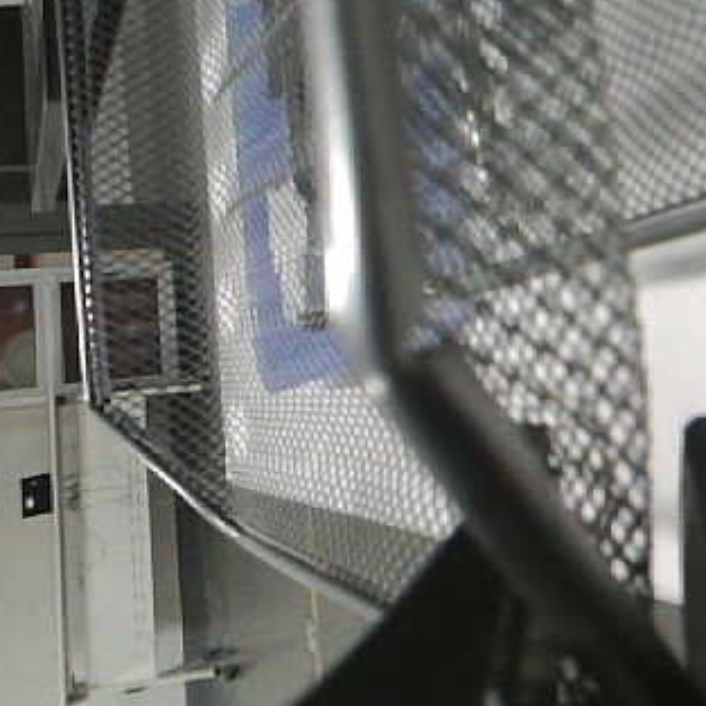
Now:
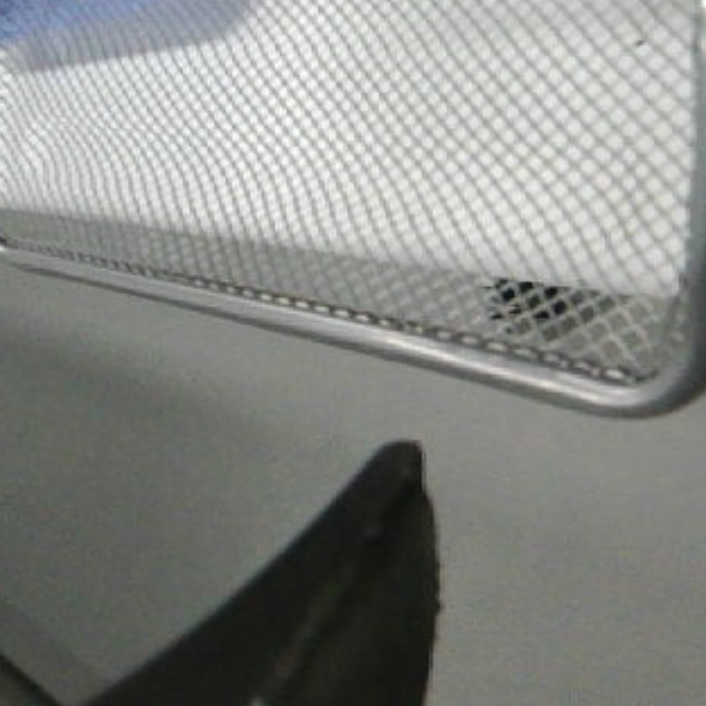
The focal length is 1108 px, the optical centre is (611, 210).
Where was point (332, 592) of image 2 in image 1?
on the gripper
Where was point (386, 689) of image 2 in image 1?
on the gripper
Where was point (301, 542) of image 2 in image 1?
on the gripper
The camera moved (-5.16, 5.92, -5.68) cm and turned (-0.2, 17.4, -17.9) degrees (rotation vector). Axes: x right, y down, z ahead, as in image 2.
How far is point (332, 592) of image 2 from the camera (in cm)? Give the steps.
Match in image 1: it moves with the camera, so can't triangulate
Depth ≈ 8.2 cm
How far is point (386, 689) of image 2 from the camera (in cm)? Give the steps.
Match in image 1: it moves with the camera, so can't triangulate
Depth ≈ 8.9 cm
